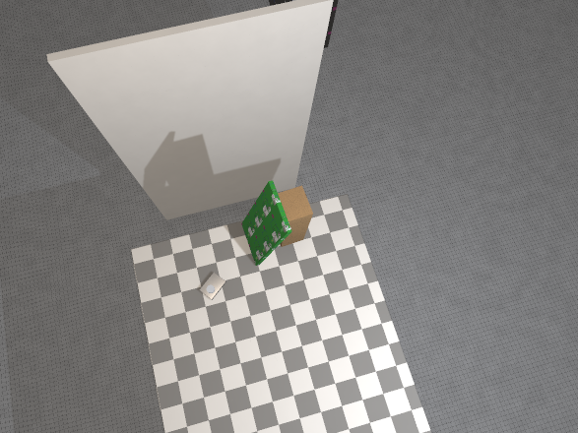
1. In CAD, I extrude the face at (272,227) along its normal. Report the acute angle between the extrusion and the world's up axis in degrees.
72°.
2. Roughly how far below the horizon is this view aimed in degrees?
71°.
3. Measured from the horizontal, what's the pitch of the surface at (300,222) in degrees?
90°.
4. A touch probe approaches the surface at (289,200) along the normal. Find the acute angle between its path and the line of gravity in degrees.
0°.
